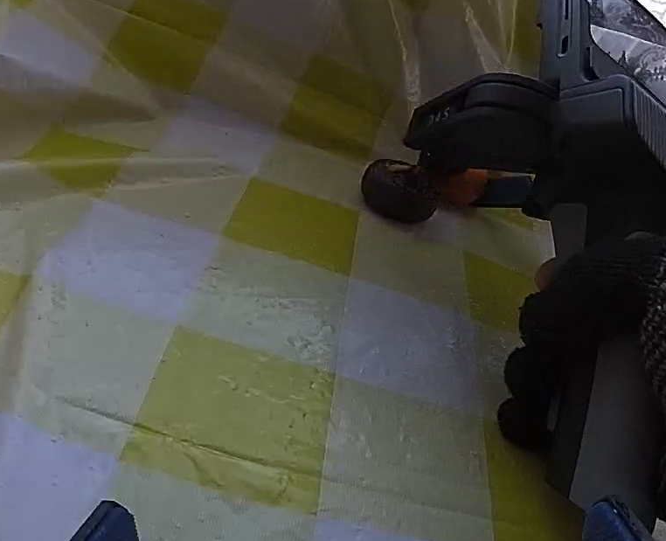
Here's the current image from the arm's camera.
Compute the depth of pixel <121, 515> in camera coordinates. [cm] ~10.0 centimetres
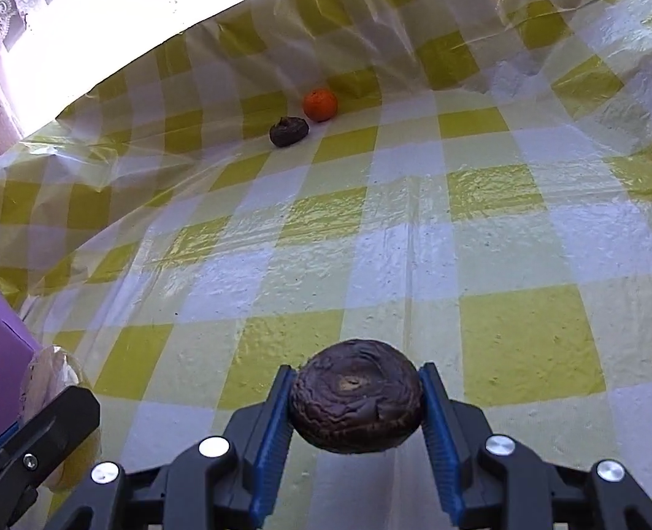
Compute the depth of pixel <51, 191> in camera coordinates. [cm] ~38.8 centimetres
